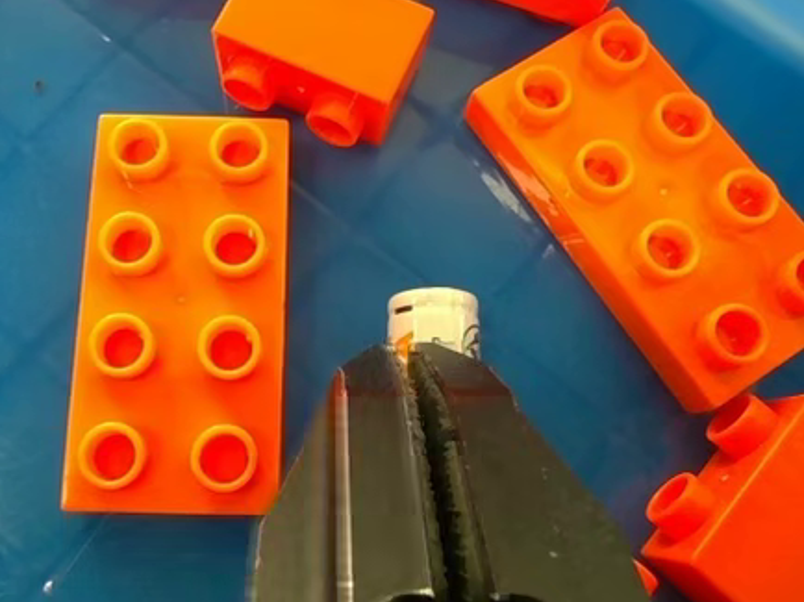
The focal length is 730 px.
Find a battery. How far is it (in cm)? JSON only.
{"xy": [434, 313], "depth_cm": 11.2}
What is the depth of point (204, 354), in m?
0.105
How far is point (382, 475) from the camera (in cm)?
6.7
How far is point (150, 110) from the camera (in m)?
0.129
